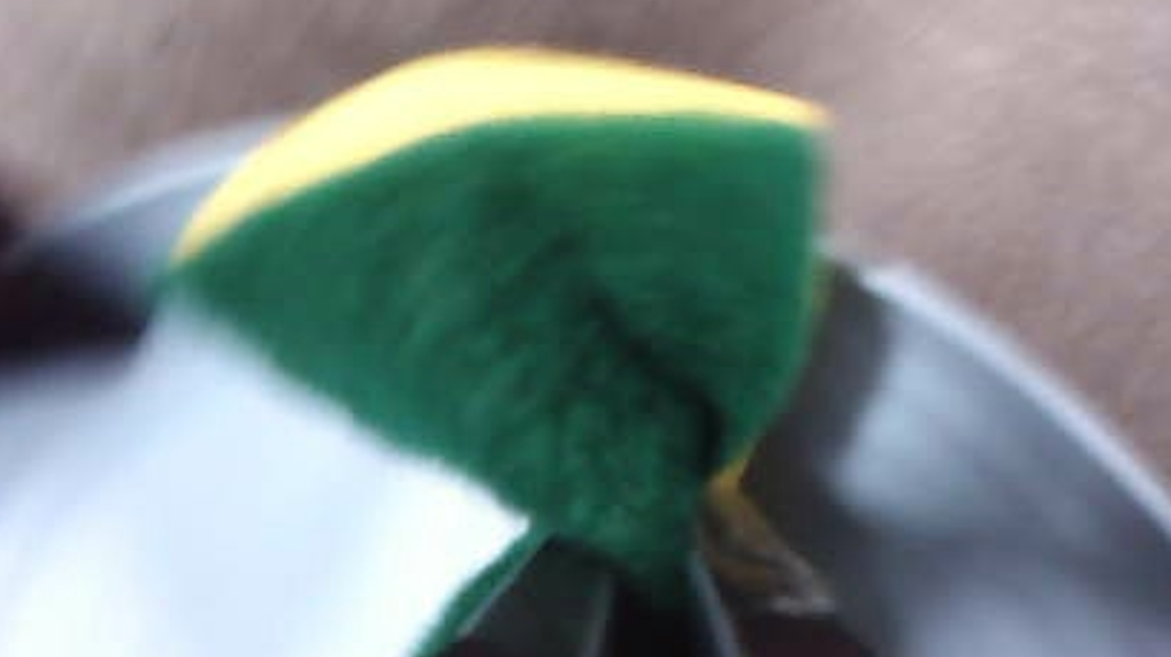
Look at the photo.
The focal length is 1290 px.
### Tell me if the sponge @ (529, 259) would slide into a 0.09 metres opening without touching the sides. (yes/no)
yes

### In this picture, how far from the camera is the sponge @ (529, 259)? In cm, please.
Approximately 12.1 centimetres.

